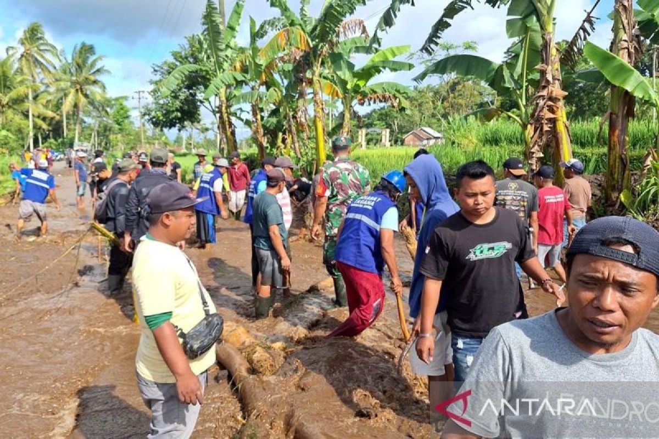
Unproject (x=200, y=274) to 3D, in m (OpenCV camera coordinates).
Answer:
(-2.18, 0.93, 7.72)

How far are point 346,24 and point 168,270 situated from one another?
1060 cm

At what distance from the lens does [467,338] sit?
2678mm

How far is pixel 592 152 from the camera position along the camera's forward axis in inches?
422

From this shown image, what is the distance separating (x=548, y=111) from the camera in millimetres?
8203

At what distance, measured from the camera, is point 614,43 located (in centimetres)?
781

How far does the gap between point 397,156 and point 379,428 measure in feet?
41.1

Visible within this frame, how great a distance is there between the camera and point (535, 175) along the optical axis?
6.38 meters

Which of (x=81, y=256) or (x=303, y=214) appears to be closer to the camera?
(x=81, y=256)

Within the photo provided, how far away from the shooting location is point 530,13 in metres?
8.18

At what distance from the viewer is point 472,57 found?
9633mm

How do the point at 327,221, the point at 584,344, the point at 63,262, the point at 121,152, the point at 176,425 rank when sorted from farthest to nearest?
the point at 121,152
the point at 63,262
the point at 327,221
the point at 176,425
the point at 584,344

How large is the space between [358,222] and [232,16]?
1304 centimetres

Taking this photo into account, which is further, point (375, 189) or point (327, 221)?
point (327, 221)

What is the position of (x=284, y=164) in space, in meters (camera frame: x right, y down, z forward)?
(-0.64, -0.79, 6.55)

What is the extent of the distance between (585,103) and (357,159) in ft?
53.8

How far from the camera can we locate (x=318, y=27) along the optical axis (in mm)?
10758

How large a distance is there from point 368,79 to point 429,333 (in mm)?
11525

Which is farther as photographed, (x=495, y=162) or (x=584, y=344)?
(x=495, y=162)

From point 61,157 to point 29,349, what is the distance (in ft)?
166

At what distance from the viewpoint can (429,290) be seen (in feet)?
8.61

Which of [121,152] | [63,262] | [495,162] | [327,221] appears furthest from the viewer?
[121,152]

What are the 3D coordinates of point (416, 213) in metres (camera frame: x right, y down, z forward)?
(1.31, -0.10, 6.91)
